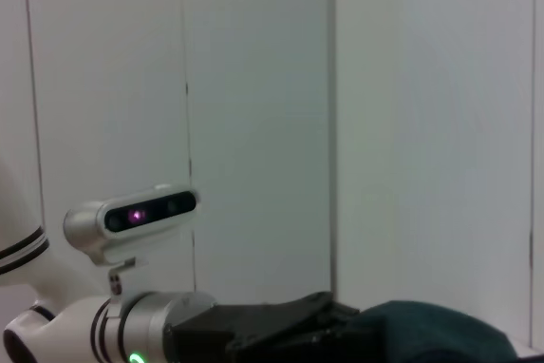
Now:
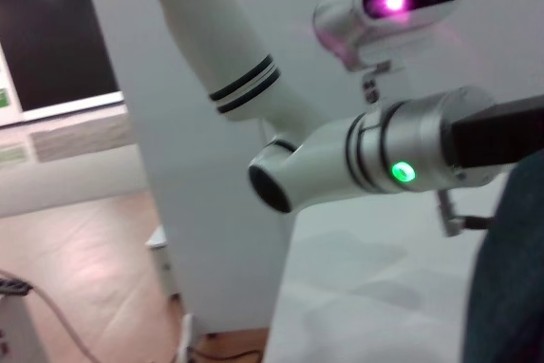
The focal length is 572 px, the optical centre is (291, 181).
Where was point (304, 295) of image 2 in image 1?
out of view
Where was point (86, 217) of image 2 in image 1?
out of view
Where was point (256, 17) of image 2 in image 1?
[57, 153]
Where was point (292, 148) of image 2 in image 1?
[50, 316]
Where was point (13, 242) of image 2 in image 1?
out of view
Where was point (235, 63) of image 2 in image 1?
[5, 234]
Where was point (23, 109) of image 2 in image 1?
out of view
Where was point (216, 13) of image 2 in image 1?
out of view
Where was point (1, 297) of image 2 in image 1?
out of view
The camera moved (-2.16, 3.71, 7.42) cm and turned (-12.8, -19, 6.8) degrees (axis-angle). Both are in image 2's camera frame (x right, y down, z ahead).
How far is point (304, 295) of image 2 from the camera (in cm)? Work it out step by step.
Same point in image 1: out of view, so can't triangulate
Depth by eye ≈ 51.9 cm
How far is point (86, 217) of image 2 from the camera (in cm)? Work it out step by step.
Same point in image 1: out of view, so can't triangulate
Depth by eye ≈ 311.8 cm
